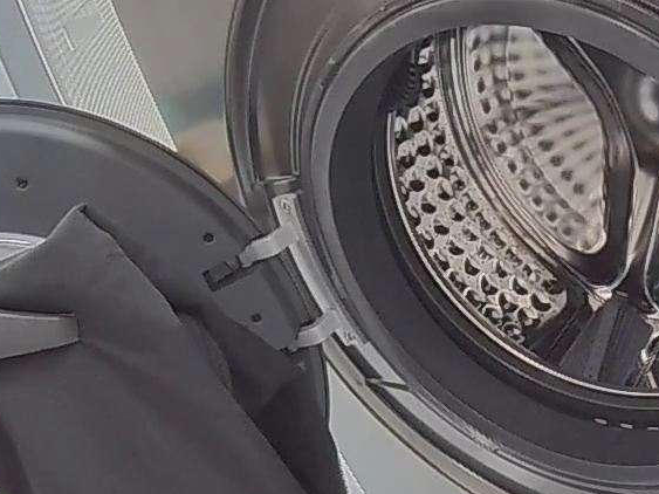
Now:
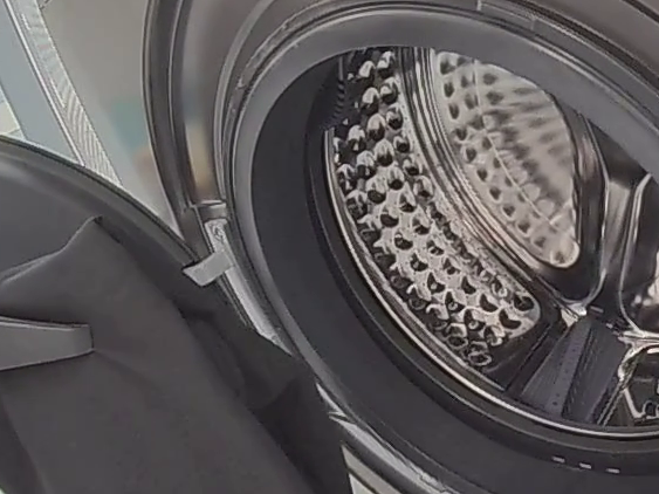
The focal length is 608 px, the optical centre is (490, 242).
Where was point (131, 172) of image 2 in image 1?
[200, 150]
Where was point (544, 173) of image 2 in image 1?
[570, 167]
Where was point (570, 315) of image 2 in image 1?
[596, 299]
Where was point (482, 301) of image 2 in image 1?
[515, 285]
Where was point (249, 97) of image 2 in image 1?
[337, 77]
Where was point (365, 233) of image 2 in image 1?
[409, 217]
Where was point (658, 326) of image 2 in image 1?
out of view
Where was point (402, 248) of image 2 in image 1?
[440, 234]
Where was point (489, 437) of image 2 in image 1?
[535, 400]
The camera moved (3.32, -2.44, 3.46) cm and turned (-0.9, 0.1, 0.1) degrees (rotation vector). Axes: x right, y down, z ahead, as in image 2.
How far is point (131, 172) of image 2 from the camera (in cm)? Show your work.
Same point in image 1: (200, 150)
Lens distortion: too large to triangulate
Estimated depth ≈ 39.9 cm
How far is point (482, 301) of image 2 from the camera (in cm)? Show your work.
Same point in image 1: (515, 285)
Lens distortion: small
With the camera's turn undone = (515, 285) rotated by (0.9, -0.1, -0.1) degrees = (514, 275)
Disparity in x = 514 − 482 = 32 px
Pixels from centre = 514 − 490 = 24 px
Depth = (focal length × move right − pixels from centre × move ahead) ÷ disparity = (608 × 3.32 − 24 × 3.46) ÷ 32 = (2018.56 − 83.04) ÷ 32 = 1935.52 ÷ 32 = 60.5 cm
